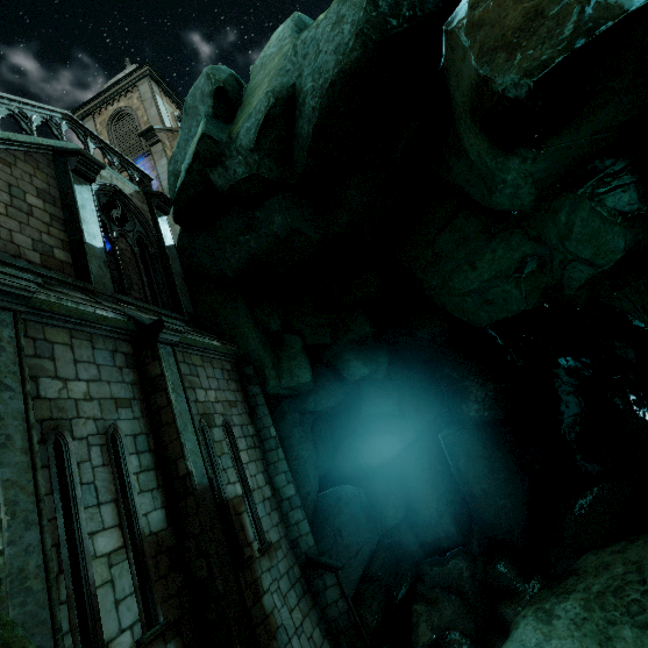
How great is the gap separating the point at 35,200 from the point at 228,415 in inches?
267

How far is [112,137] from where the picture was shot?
21606 millimetres

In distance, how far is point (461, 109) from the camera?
22.8 ft

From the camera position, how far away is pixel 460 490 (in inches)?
685

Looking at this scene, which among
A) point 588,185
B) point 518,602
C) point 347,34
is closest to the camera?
point 588,185

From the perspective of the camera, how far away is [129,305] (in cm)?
949

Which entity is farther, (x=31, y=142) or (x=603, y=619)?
(x=31, y=142)

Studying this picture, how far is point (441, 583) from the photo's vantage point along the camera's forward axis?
15799mm

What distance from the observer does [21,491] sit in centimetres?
442

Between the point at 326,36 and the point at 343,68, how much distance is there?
2.80 feet

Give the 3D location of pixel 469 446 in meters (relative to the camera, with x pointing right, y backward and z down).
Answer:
(6.65, -16.81, 5.56)

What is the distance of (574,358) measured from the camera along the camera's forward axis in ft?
55.1

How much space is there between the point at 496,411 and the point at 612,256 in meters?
11.6

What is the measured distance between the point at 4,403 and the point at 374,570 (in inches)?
640

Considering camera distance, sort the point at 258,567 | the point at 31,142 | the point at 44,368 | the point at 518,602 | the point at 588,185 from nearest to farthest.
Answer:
1. the point at 44,368
2. the point at 588,185
3. the point at 258,567
4. the point at 31,142
5. the point at 518,602

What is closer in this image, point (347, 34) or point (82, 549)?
point (82, 549)

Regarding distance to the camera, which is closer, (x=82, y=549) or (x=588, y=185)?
(x=82, y=549)

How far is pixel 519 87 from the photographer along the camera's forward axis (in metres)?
5.22

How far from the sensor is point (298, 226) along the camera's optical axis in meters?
9.71

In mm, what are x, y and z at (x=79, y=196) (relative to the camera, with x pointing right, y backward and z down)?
(-6141, -9624, -3237)

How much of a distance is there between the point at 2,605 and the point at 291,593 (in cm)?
660

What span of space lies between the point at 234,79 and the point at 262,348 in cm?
752

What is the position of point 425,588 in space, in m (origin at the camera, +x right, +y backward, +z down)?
(4.28, -15.77, 11.04)
